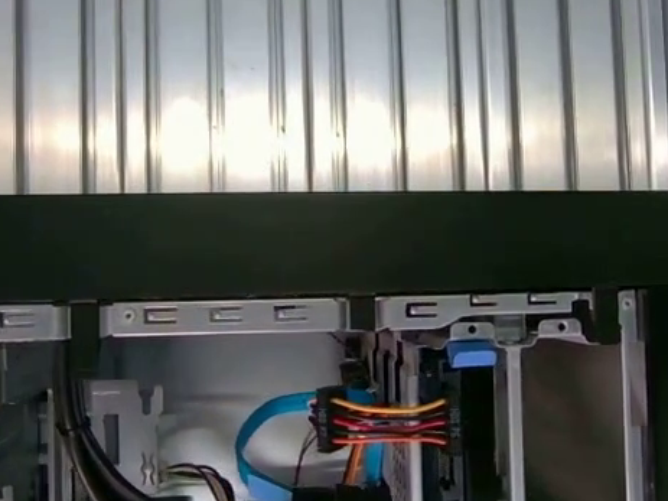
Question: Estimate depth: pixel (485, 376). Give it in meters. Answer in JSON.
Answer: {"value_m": 0.22}

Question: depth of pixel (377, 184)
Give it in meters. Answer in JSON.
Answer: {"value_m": 0.38}

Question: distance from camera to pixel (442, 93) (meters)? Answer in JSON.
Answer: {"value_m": 0.39}

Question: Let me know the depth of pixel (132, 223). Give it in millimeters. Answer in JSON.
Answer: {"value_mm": 191}

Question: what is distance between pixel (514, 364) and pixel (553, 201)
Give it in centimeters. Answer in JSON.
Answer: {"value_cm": 6}

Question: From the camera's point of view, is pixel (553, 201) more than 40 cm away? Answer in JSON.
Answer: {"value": false}

